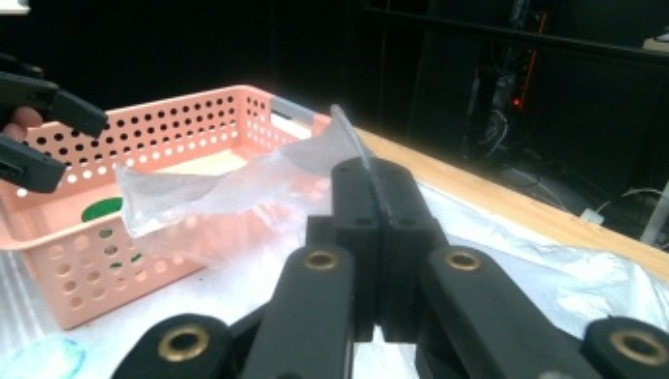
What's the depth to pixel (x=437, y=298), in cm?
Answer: Approximately 6.8 cm.
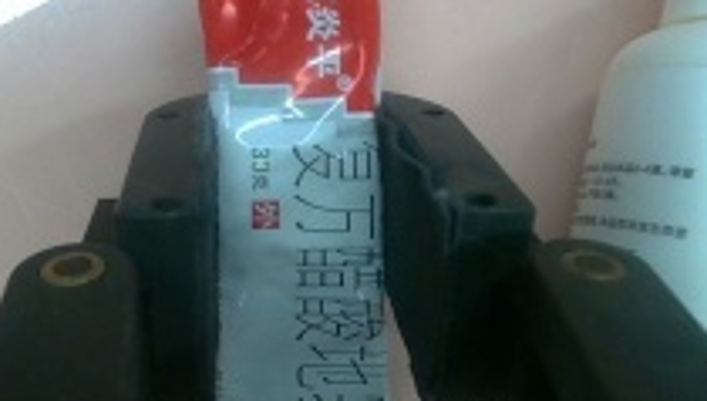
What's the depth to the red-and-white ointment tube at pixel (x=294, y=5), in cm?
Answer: Approximately 8.5 cm.
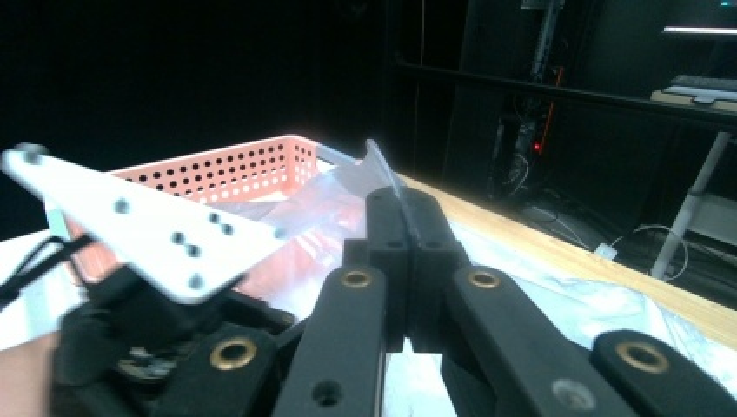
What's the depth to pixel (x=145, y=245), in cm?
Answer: Approximately 13.9 cm.
